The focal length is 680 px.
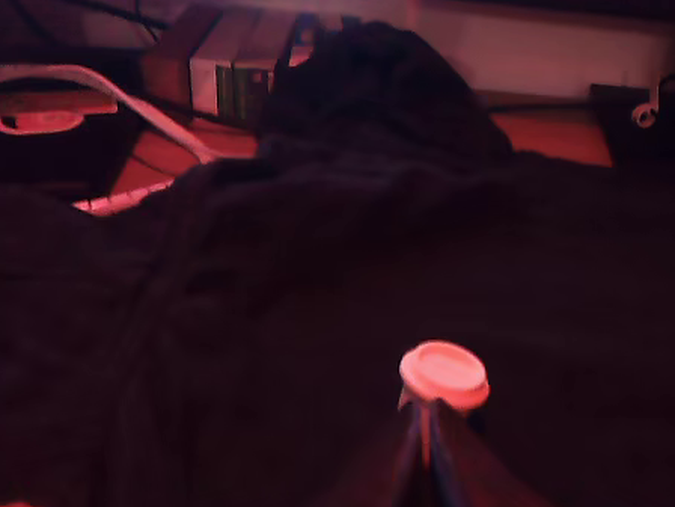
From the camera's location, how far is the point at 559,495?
26.6cm

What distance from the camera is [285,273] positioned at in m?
0.347

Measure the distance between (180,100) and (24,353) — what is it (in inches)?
11.08

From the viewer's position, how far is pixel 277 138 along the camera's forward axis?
1.309 ft

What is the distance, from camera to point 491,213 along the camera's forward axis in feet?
1.351

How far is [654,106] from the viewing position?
1.863 ft

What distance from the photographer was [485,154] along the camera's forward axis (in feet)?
1.540

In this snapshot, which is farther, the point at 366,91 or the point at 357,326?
the point at 366,91

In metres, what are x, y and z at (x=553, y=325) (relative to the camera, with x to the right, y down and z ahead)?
(0.114, 0.038, 0.350)

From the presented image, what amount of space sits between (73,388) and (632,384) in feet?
0.811

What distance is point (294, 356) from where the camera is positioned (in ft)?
1.036

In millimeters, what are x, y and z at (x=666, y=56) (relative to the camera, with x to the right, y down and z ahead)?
(299, -179, 602)

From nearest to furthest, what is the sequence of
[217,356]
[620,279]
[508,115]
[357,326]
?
[217,356], [357,326], [620,279], [508,115]

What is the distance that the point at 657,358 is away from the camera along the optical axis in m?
0.332

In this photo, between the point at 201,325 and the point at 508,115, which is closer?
the point at 201,325

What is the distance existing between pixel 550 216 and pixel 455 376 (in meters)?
0.194

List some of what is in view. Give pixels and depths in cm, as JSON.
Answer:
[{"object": "pale pink coffee capsule", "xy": [445, 374], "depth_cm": 26.3}, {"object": "table", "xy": [633, 353], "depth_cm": 33.4}]

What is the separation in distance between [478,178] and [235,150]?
184 millimetres
